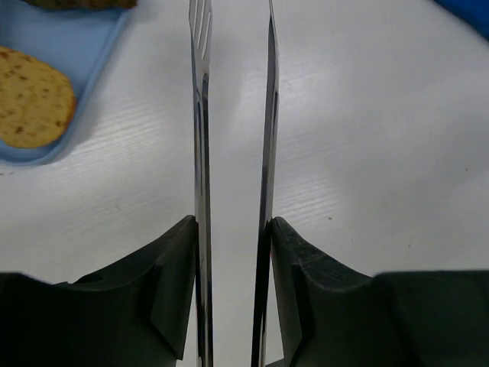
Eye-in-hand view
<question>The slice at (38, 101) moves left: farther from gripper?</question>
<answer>yes</answer>
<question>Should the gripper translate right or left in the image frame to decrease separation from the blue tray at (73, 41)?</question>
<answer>left</answer>
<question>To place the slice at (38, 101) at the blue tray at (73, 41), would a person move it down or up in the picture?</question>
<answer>up</answer>
